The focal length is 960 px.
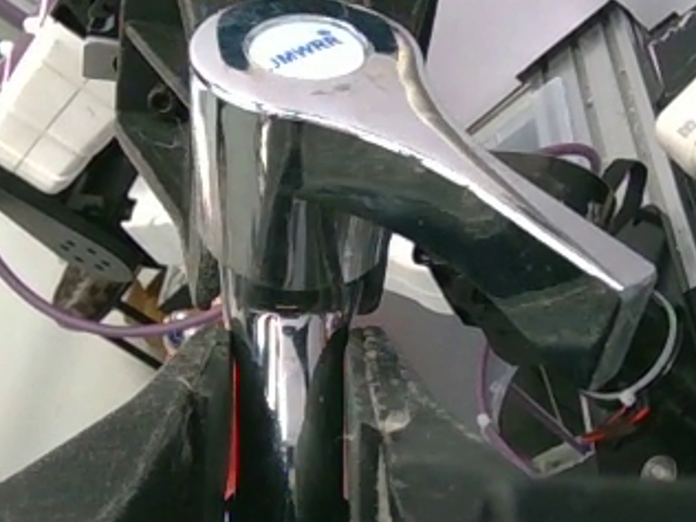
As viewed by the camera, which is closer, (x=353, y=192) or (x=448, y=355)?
(x=353, y=192)

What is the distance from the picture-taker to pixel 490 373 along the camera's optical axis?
23.68 inches

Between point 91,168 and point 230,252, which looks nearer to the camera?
point 230,252

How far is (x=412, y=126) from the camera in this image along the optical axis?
110mm

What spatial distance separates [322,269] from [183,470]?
0.03 meters

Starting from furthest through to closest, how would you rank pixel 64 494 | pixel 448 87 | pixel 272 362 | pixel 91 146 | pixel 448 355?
pixel 448 87, pixel 448 355, pixel 91 146, pixel 272 362, pixel 64 494

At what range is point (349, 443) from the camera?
0.13 m

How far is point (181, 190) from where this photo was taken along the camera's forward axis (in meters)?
0.20

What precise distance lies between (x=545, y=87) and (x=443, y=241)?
658mm

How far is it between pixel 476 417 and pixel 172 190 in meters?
0.42

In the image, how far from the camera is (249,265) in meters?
0.13

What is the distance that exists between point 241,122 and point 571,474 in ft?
1.42

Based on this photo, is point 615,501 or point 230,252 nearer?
point 615,501

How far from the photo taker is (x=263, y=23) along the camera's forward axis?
0.407 feet

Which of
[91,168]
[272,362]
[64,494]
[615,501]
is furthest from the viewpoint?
[91,168]

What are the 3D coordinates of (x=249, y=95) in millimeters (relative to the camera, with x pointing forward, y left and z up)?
(112, 12, 19)

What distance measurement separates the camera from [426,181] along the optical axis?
105 mm

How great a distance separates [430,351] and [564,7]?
0.28m

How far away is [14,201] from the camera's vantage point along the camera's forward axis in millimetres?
508

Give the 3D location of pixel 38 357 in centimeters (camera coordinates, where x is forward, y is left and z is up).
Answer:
(246.1, 79.8, -24.9)

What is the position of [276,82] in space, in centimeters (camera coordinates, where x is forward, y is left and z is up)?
(11.4, 0.9, 2.1)

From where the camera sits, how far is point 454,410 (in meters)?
0.61
